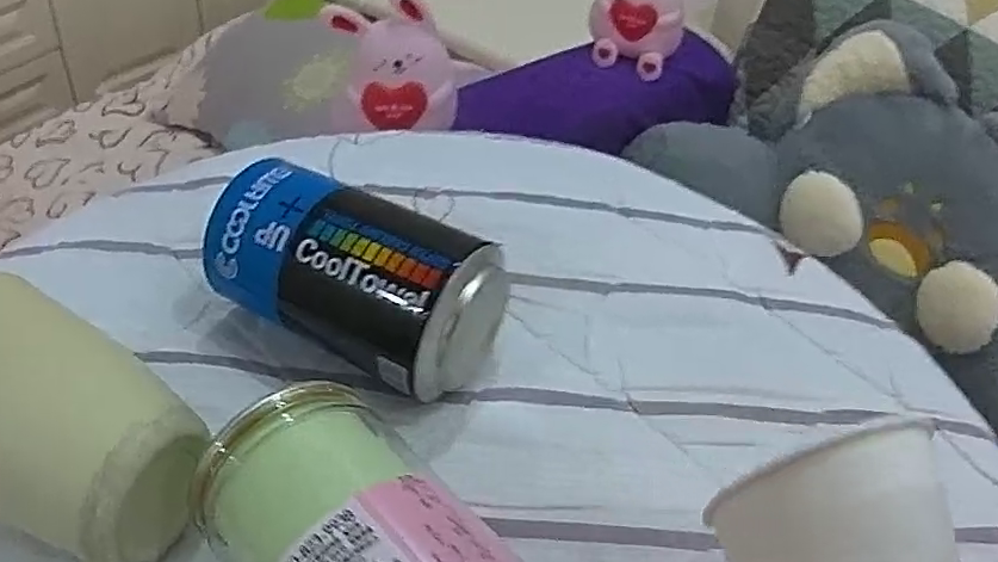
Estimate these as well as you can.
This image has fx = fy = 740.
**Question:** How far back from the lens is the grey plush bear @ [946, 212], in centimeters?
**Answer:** 59.0 centimeters

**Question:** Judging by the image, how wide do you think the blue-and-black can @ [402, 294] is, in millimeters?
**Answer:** 58 millimeters

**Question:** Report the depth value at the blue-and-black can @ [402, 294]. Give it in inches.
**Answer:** 9.6 inches

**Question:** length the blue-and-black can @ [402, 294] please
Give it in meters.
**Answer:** 0.119 meters

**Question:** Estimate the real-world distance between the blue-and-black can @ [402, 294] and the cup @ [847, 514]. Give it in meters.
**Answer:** 0.156 meters

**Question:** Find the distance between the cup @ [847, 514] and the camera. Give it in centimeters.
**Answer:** 14.4 centimeters

